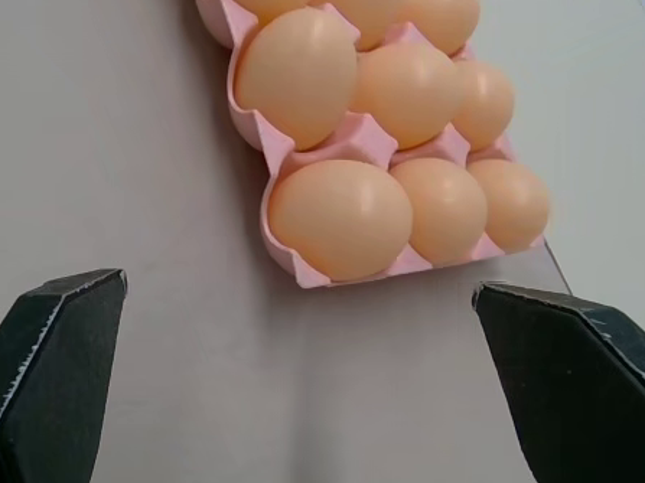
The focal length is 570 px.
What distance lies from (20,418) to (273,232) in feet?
0.41

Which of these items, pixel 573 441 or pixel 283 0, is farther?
pixel 283 0

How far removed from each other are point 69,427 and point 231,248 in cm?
12.5

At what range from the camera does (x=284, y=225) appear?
17.7 centimetres

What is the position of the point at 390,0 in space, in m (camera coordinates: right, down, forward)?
(0.026, -0.093, 0.225)

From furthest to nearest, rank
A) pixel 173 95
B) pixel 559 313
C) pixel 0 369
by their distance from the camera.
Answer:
pixel 173 95, pixel 559 313, pixel 0 369

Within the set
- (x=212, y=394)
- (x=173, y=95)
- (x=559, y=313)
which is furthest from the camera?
(x=173, y=95)

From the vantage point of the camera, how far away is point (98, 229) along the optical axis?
0.17 m

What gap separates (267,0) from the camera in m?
0.19

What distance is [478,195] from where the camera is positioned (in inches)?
8.17

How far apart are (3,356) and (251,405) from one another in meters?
0.12

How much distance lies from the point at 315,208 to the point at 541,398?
104 millimetres

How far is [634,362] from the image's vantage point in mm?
68

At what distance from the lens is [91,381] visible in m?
0.08

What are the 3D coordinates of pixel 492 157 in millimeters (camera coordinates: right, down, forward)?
(72, -36, 254)

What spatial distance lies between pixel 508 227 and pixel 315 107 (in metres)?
0.09

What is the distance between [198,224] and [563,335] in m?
0.13

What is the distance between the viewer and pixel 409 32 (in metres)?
0.24

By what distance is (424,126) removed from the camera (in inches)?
8.60

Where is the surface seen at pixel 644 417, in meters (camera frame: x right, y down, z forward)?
(0.036, 0.020, 0.066)

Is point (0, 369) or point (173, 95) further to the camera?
point (173, 95)

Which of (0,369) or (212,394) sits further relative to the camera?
(212,394)

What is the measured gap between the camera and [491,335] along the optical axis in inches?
4.01
